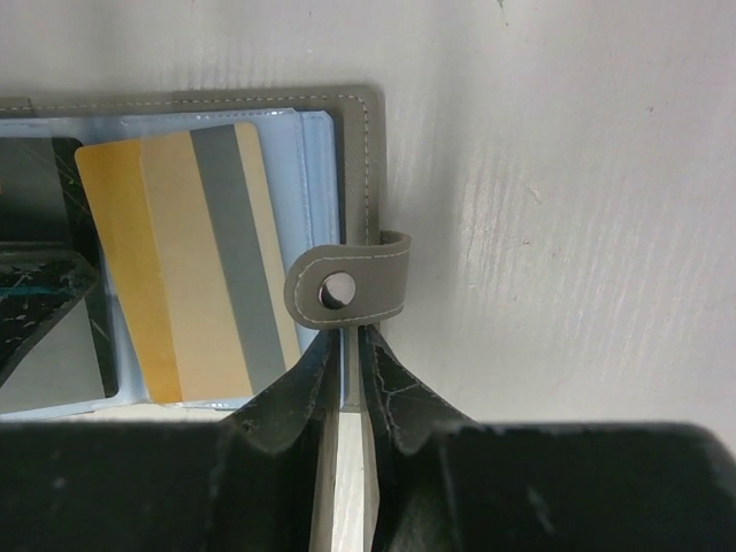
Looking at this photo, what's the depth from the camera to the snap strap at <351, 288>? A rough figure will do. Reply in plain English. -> In this image, the depth of the snap strap at <351, 288> is roughly 12 centimetres.
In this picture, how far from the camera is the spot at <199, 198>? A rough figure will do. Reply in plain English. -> From the lens, the spot at <199, 198> is about 14 centimetres away.
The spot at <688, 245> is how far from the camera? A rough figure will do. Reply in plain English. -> The depth of the spot at <688, 245> is 15 centimetres.
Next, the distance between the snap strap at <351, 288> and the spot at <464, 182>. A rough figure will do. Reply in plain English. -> distance from the snap strap at <351, 288> to the spot at <464, 182> is roughly 5 centimetres
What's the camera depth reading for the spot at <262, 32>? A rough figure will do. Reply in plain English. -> From the lens, the spot at <262, 32> is about 14 centimetres away.
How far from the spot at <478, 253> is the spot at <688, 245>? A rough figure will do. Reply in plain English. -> The distance of the spot at <688, 245> from the spot at <478, 253> is about 6 centimetres.
